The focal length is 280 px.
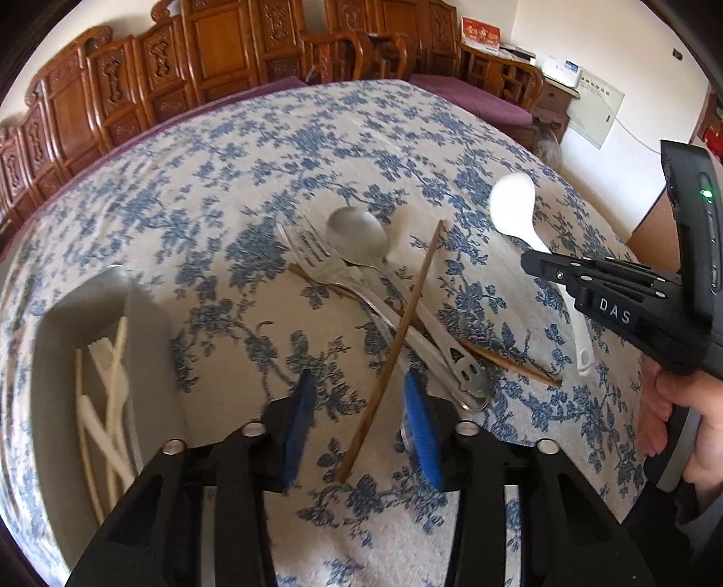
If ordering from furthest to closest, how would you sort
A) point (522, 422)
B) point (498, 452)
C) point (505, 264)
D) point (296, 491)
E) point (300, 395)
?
point (505, 264)
point (522, 422)
point (296, 491)
point (300, 395)
point (498, 452)

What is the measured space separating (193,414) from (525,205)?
270mm

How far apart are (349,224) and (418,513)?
195mm

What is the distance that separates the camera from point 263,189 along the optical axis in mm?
244

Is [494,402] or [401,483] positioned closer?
[401,483]

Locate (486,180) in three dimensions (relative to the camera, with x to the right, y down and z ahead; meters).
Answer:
(0.143, -0.145, 0.271)

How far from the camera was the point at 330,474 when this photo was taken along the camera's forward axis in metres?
0.128

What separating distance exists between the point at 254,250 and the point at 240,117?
1.142 feet

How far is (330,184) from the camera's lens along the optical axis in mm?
249

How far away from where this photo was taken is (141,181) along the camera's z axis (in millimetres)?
270

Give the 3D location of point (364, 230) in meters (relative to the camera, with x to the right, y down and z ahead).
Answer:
(0.003, -0.057, 0.203)

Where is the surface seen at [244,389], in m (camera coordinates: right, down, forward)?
(-0.069, 0.049, 0.149)

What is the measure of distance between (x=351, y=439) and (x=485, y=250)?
178 millimetres

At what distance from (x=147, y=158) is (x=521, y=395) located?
576 mm

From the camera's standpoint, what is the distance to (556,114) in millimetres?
958

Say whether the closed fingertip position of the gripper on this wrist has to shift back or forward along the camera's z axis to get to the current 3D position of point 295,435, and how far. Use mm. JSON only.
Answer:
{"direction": "back", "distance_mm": 47}

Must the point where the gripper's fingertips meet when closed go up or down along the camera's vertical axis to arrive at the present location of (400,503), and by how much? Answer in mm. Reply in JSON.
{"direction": "down", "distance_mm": 70}

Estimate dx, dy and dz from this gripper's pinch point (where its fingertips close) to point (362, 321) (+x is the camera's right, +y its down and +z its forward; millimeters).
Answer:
(1, -26, 45)

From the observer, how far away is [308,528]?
4.37 inches

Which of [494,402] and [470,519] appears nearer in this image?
[470,519]

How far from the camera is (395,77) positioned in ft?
1.913

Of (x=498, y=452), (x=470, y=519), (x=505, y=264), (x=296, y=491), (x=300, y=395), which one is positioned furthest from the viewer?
(x=505, y=264)

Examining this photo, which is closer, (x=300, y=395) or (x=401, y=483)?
(x=300, y=395)

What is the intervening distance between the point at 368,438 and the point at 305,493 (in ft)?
0.155

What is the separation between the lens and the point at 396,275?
0.636 ft

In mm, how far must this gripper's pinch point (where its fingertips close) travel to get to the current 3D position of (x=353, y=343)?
39

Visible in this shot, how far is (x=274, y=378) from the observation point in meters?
0.154
